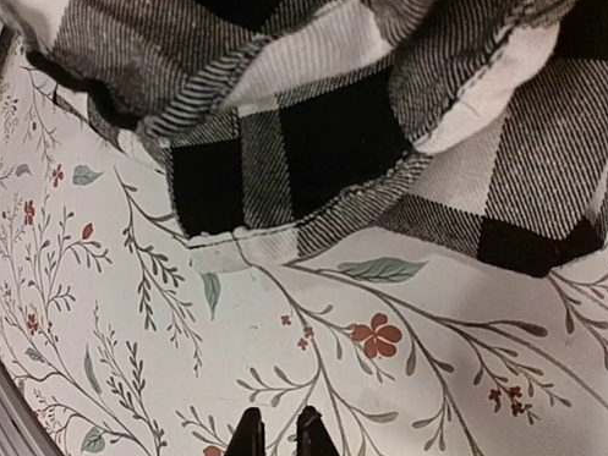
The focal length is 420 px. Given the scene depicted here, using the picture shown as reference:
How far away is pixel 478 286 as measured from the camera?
11.7cm

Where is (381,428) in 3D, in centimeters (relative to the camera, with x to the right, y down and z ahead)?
(2.6, 6.7, 12.7)

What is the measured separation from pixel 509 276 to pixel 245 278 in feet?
0.306

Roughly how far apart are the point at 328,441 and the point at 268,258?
0.152 ft

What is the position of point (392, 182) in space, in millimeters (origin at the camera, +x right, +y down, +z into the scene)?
(19, -10, 87)

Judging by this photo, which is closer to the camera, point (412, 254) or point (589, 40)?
point (589, 40)

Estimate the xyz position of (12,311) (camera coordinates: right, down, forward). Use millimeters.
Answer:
(-215, 65, 254)

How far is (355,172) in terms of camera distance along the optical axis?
91 mm

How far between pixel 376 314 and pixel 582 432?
78 mm

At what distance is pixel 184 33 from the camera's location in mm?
84

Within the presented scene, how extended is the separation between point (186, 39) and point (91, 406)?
20.7 cm

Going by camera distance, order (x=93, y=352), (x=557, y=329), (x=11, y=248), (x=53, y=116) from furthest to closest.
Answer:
1. (x=11, y=248)
2. (x=53, y=116)
3. (x=93, y=352)
4. (x=557, y=329)

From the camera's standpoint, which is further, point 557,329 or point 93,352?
point 93,352

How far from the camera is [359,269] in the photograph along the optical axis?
0.443 ft

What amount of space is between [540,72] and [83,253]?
22.2cm

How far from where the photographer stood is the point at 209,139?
11.1 cm

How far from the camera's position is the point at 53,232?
226mm

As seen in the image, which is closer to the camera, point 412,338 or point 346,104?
point 346,104

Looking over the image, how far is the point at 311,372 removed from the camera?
0.460ft

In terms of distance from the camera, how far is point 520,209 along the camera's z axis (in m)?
0.085

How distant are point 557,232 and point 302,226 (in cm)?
5.9

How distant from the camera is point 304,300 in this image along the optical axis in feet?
0.471

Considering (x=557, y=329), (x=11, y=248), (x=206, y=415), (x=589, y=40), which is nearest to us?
(x=589, y=40)
